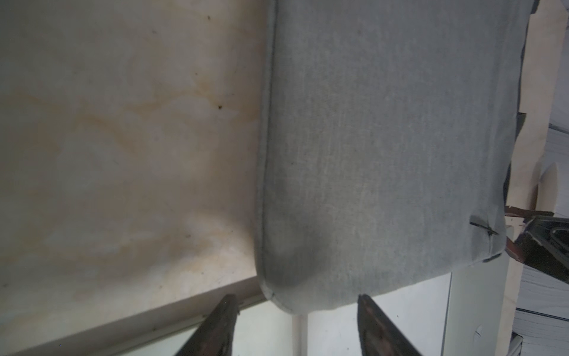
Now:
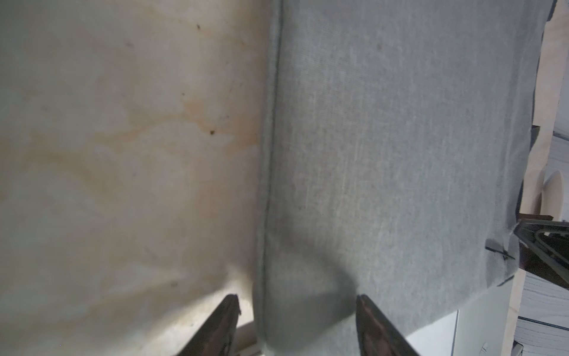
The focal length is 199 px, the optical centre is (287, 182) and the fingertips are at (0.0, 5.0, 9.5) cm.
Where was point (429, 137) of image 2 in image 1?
[408, 112]
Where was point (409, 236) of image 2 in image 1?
[390, 199]
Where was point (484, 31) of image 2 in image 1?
[463, 22]
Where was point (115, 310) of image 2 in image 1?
[139, 252]
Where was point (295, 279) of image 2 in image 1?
[289, 225]
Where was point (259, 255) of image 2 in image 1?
[259, 203]
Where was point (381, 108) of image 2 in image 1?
[362, 83]
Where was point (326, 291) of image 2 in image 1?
[316, 239]
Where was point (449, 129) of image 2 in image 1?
[428, 108]
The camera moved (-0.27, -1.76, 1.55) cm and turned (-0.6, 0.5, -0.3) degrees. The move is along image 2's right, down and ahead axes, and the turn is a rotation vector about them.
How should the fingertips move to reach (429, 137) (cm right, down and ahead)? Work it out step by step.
Match in image 1: (408, 112)
Lens distortion: small, but non-square pixels can throw off triangulation
Depth: about 11.2 cm
Right of the camera = (x - centre x) * depth / focal length = (429 - 287) * 11.2 / 199 = 8.0 cm
Down from the camera = (y - centre y) * depth / focal length = (137 - 182) * 11.2 / 199 = -2.5 cm
Offset = (right, down, depth) - fingertips = (8.0, -2.5, 11.2) - (0.0, 5.0, 9.5) = (8.0, -7.5, 1.7) cm
Between the fingers? no
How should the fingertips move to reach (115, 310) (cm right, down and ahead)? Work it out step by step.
Match in image 1: (139, 252)
Lens distortion: small
Without the rotation = (139, 252) rotated by (0.6, -0.5, 0.3) degrees = (136, 249)
Disparity in y = 249 - 310 = -61 px
Pixels from centre = 249 - 182 = 67 px
Depth = (focal length * move down - pixels from centre * move ahead) / disparity = (199 * (-1.76) - 67 * 1.55) / (-61) = (-350.24 - 103.85) / (-61) = -454.09 / (-61) = 7.4 cm
Right of the camera: about -6.5 cm
Down from the camera: about 4.5 cm
Offset = (right, down, depth) - fingertips = (-6.5, 4.5, 7.4) - (0.0, 5.0, 9.5) = (-6.5, -0.5, -2.1) cm
Between the fingers? no
